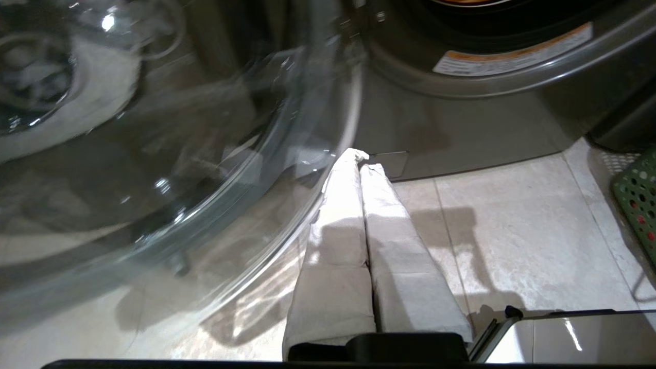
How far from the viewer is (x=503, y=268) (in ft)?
2.181

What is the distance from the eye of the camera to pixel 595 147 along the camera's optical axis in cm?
82.2

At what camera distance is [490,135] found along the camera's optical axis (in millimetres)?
670

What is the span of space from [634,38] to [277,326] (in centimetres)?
74.5

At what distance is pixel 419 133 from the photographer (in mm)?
631

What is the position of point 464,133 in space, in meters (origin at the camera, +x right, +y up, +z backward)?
(0.261, 0.098, -0.652)

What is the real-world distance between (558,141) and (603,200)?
0.174 metres

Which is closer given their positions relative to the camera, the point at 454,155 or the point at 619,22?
the point at 619,22

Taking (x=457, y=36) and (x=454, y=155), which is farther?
(x=454, y=155)

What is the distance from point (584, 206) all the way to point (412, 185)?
386mm

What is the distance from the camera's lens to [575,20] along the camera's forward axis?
0.495 meters

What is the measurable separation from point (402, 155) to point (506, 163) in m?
0.289

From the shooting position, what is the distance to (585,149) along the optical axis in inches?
32.44

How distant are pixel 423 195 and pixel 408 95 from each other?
291mm

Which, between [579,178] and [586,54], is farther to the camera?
[579,178]

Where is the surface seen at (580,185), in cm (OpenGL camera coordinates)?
(58.3, -0.2, -77.9)

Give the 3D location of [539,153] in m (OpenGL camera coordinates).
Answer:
(0.487, 0.073, -0.779)

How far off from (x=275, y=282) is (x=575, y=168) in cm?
74.0

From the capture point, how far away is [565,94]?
59.5 centimetres

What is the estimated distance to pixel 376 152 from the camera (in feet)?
2.197

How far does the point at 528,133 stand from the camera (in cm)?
68.9
